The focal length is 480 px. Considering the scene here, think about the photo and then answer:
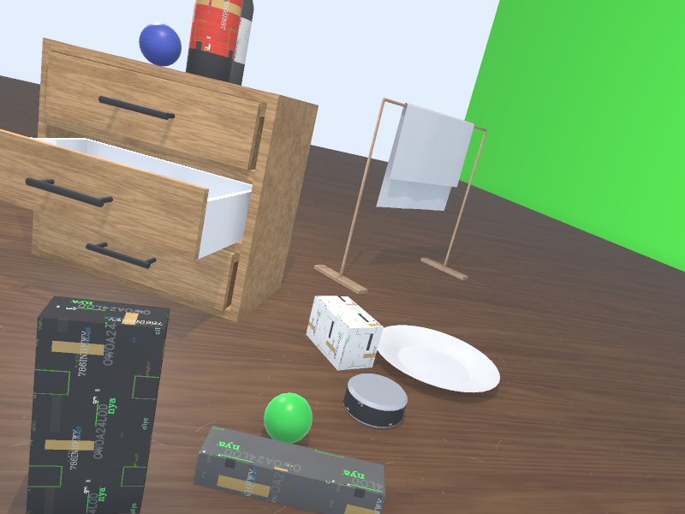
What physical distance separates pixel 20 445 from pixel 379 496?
35.6 centimetres

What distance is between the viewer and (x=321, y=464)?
1.602ft

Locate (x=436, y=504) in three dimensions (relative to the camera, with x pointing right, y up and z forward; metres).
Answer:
(0.103, -0.271, 0.529)

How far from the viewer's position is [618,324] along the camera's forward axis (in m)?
1.37

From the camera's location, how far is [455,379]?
0.81 metres

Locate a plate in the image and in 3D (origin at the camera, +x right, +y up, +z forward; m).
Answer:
(437, 359), at (0.172, -0.184, 0.867)

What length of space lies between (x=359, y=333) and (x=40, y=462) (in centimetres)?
45.0

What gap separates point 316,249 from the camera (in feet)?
4.51

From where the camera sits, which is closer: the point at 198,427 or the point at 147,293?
the point at 198,427

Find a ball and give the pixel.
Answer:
[160, 44]

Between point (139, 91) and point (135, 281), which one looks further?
point (135, 281)

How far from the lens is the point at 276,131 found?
2.490 ft

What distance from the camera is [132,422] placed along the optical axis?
0.40 meters

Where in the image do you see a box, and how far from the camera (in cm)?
[343,332], 74.3 cm

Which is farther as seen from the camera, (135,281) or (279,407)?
(135,281)

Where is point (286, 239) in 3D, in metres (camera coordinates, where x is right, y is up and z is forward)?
(-0.113, 0.035, 0.971)

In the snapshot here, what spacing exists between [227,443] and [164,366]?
0.22 metres

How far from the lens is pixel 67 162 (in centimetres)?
68.0

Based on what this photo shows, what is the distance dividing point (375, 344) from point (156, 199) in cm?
39.6

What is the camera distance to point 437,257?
1625mm
